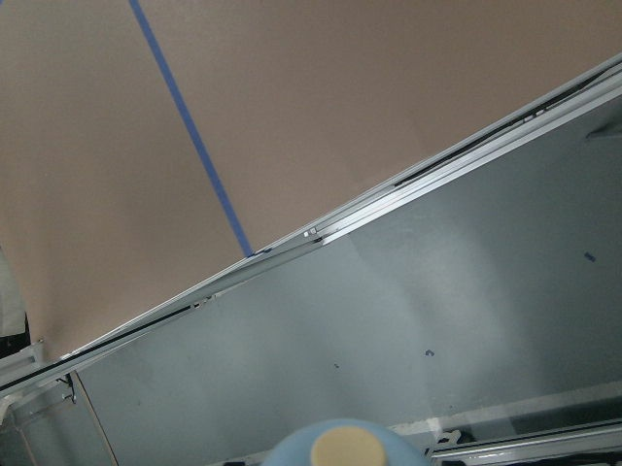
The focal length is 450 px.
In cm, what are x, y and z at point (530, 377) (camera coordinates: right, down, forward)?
(54.1, 35.2, 111.2)

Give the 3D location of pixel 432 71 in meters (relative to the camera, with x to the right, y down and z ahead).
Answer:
(0.079, -0.106, 0.293)

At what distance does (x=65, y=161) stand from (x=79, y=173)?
0.086ft

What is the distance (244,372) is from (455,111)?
4.907 feet

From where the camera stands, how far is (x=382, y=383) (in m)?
1.344

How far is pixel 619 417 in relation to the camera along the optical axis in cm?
101.6

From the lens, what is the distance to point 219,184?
0.402 meters

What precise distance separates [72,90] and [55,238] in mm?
182

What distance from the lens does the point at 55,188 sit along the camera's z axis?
0.532 metres

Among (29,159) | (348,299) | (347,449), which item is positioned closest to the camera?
(347,449)

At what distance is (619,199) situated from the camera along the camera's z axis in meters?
0.938

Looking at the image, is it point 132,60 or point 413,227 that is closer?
point 132,60

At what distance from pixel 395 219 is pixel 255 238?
34.56 inches

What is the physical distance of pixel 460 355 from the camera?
120.2 centimetres

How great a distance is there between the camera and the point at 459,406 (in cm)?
123.1

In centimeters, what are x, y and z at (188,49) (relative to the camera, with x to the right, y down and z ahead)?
(-10.7, -16.1, 39.3)

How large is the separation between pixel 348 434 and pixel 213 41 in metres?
0.335

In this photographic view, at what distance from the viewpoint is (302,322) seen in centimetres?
145.2

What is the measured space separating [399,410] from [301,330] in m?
0.381

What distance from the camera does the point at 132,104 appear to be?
44.0 centimetres

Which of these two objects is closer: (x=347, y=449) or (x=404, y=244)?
(x=347, y=449)

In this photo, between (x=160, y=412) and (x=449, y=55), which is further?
(x=160, y=412)

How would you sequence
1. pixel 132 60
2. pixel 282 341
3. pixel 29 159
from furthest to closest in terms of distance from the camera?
pixel 282 341 > pixel 29 159 > pixel 132 60
